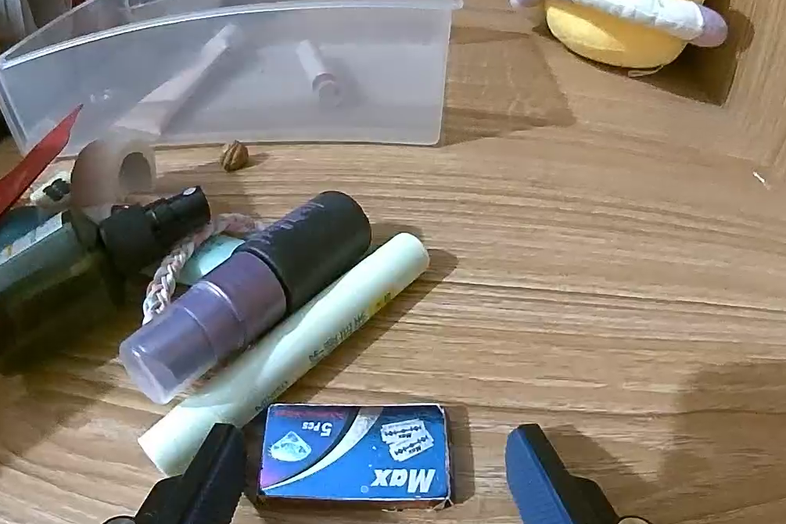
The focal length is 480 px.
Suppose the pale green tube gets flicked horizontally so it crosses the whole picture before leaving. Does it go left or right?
right
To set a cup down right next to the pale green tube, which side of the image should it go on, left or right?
left
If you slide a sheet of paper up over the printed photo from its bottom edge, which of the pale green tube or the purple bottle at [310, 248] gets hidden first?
the pale green tube
